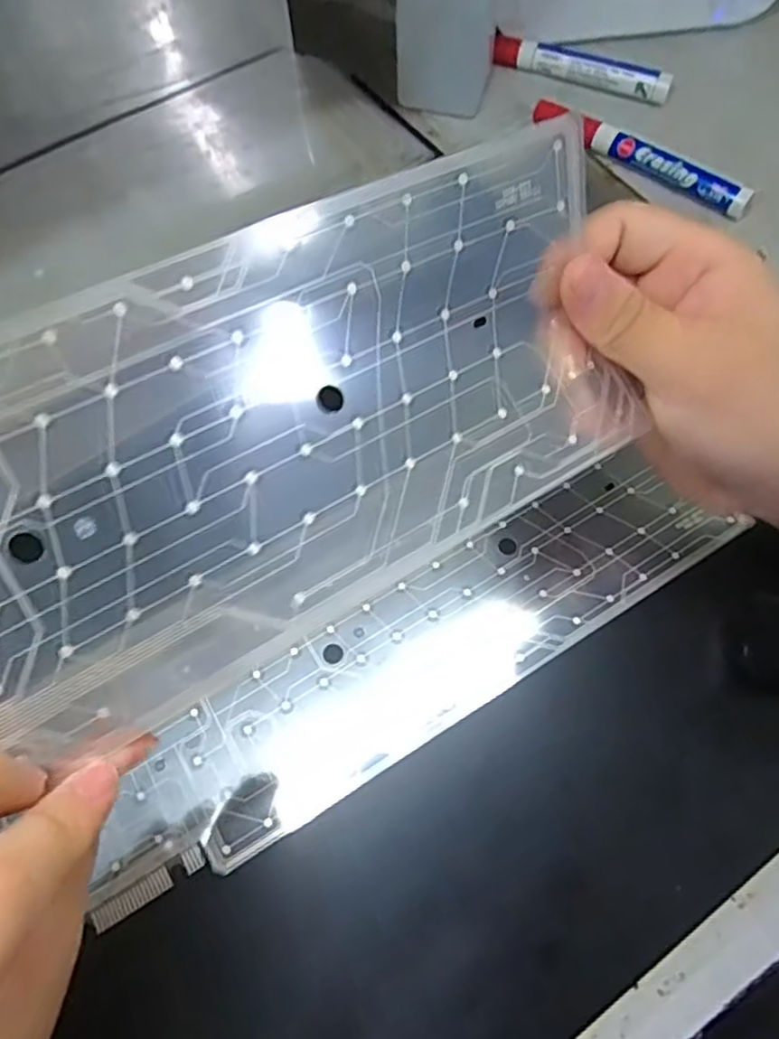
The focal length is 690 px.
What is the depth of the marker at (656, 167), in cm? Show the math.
Edge pixels: (533, 106), (748, 208)
True size parallel to the image plane ≈ 14.1 cm
Size in pixels = sqrt((748 - 533)^2 + (208 - 106)^2) = 238 px
Distance from the camera = focal length * true size / size in pixels = 690 * 14.1 / 238 = 40.9 cm
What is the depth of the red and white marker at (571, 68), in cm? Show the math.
Edge pixels: (493, 47), (670, 91)
True size parallel to the image plane ≈ 11.8 cm
Size in pixels = sqrt((670 - 493)^2 + (91 - 47)^2) = 182 px
Distance from the camera = focal length * true size / size in pixels = 690 * 11.8 / 182 = 44.7 cm
